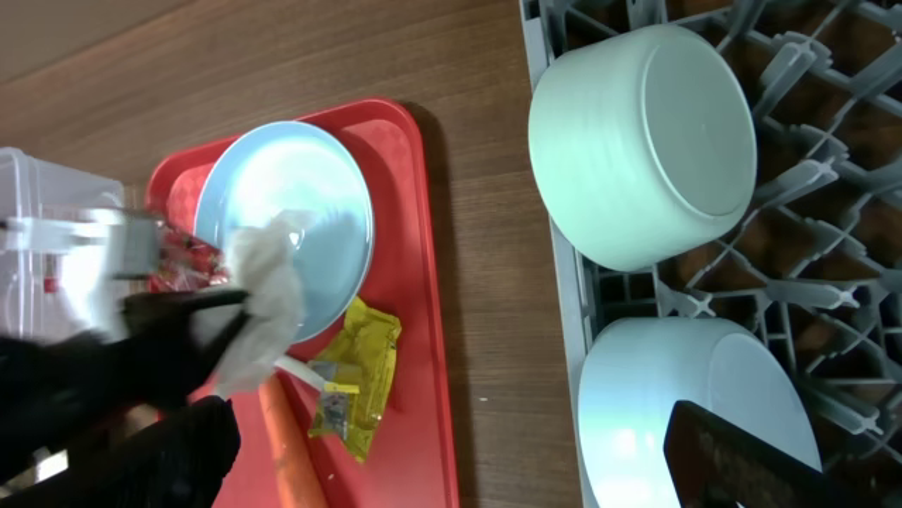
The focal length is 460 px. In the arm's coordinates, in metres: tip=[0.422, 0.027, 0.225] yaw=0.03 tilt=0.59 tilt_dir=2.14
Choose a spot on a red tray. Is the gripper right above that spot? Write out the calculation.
Red tray: at (405, 477)
Spot straight below the gripper: (558, 324)
Error right in the image ≈ -0.115 m
Error up in the image ≈ -0.120 m
Image right, in the arm's axes = (cos(yaw), sin(yaw)) = (cos(0.03), sin(0.03)) = (1.000, 0.030)
Image up, in the arm's axes = (-sin(yaw), cos(yaw)) = (-0.030, 1.000)
Move = error right * image right + error up * image up = -0.115 * (1.000, 0.030) + (-0.120) * (-0.030, 1.000) = (-0.111, -0.123) m
Goal = tip + move = (0.422, 0.027) + (-0.111, -0.123) = (0.311, -0.096) m
Distance to move = sqrt((-0.111)^2 + (-0.123)^2) = 0.166 m
Lined up (within 0.02 m)? 0.166 >= 0.02, so no
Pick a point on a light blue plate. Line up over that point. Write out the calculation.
Light blue plate: at (286, 170)
Spot straight below the gripper: (558, 324)
Error right in the image ≈ -0.225 m
Error up in the image ≈ 0.125 m
Image right, in the arm's axes = (cos(yaw), sin(yaw)) = (cos(0.03), sin(0.03)) = (1.000, 0.030)
Image up, in the arm's axes = (-sin(yaw), cos(yaw)) = (-0.030, 1.000)
Move = error right * image right + error up * image up = -0.225 * (1.000, 0.030) + 0.125 * (-0.030, 1.000) = (-0.229, 0.118) m
Goal = tip + move = (0.422, 0.027) + (-0.229, 0.118) = (0.193, 0.145) m
Distance to move = sqrt((-0.229)^2 + 0.118^2) = 0.258 m
Lined up before moving (within 0.02 m)? 0.258 >= 0.02, so no
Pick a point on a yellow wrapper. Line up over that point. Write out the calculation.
Yellow wrapper: at (364, 343)
Spot straight below the gripper: (558, 324)
Error right in the image ≈ -0.142 m
Error up in the image ≈ -0.018 m
Image right, in the arm's axes = (cos(yaw), sin(yaw)) = (cos(0.03), sin(0.03)) = (1.000, 0.030)
Image up, in the arm's axes = (-sin(yaw), cos(yaw)) = (-0.030, 1.000)
Move = error right * image right + error up * image up = -0.142 * (1.000, 0.030) + (-0.018) * (-0.030, 1.000) = (-0.141, -0.022) m
Goal = tip + move = (0.422, 0.027) + (-0.141, -0.022) = (0.281, 0.005) m
Distance to move = sqrt((-0.141)^2 + (-0.022)^2) = 0.143 m
Lined up before moving (within 0.02 m)? 0.143 >= 0.02, so no
